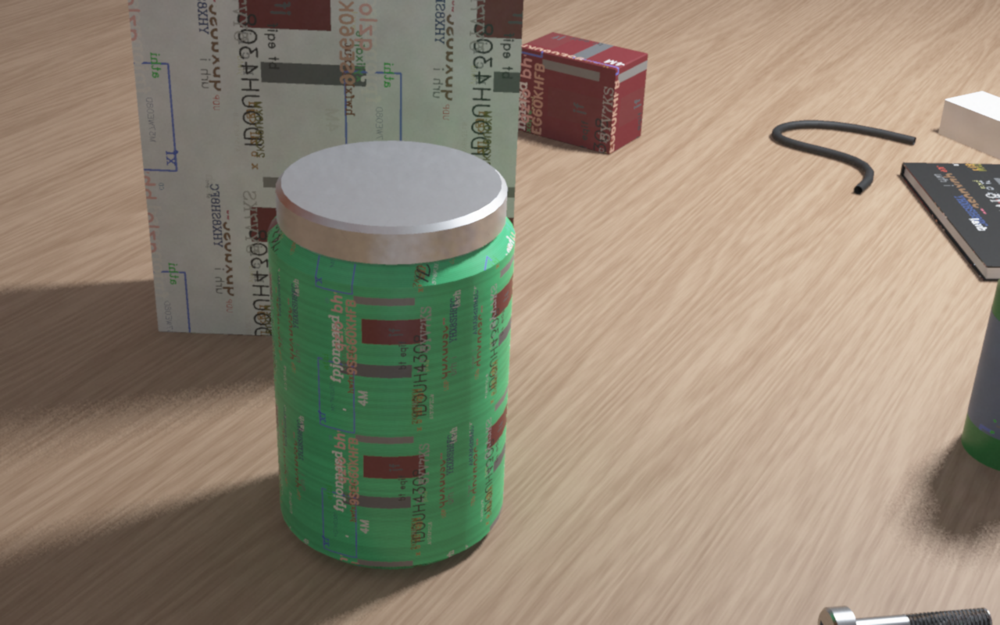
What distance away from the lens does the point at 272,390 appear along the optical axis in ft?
2.07

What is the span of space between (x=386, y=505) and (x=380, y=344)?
0.07 m

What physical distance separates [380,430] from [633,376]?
0.20m

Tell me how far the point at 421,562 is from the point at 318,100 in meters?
0.22

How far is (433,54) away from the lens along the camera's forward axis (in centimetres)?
60.5

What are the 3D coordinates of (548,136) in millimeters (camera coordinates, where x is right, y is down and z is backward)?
(33, -120, -929)

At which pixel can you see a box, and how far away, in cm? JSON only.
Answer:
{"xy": [581, 92], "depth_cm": 90.1}

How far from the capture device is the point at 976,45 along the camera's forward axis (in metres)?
1.16

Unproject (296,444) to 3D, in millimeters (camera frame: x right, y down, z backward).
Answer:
(-75, 49, -504)

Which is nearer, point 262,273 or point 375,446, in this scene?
point 375,446

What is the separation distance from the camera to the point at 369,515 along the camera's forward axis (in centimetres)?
50.1

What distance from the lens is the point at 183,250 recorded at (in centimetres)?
65.3

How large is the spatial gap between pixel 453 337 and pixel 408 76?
0.18 metres

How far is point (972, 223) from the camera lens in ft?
2.65

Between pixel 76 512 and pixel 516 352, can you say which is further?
pixel 516 352

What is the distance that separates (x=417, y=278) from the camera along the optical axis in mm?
459

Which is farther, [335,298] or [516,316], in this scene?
[516,316]

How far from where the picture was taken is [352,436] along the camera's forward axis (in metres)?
0.49
